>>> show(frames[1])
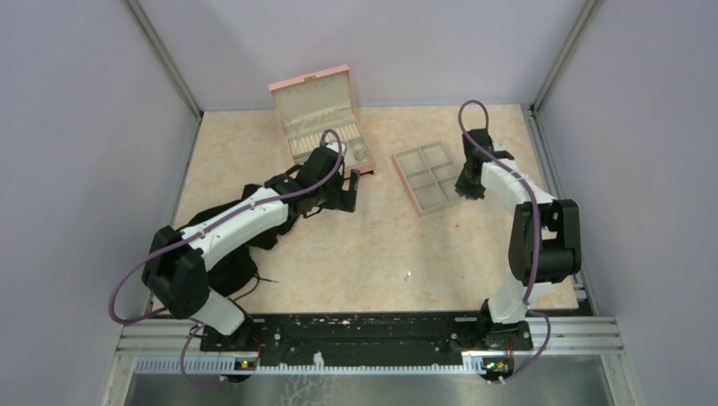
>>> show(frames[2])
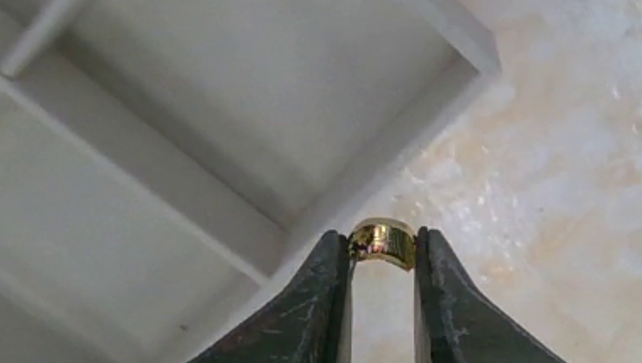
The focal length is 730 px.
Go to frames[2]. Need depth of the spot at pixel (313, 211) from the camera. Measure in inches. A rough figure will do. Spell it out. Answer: eight inches
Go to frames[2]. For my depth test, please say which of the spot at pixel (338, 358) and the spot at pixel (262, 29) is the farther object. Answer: the spot at pixel (262, 29)
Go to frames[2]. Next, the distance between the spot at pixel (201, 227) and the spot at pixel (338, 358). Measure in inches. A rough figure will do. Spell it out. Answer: four inches
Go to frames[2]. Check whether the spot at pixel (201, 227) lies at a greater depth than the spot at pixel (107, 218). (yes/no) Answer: no
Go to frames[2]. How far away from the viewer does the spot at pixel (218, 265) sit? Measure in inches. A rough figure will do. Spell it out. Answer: nine inches
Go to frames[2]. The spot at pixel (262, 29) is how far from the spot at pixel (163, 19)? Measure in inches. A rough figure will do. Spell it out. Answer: one inch
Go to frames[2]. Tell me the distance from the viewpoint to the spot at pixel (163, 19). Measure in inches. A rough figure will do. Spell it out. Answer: eight inches
